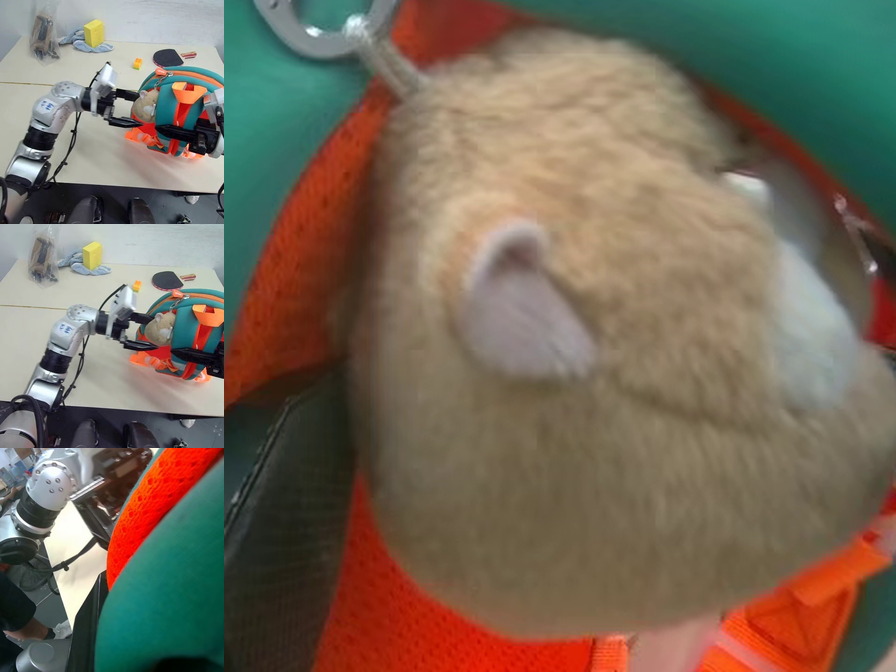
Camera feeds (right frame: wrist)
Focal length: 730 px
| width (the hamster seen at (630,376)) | 5.2 centimetres. |
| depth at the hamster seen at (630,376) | 7.0 centimetres. |
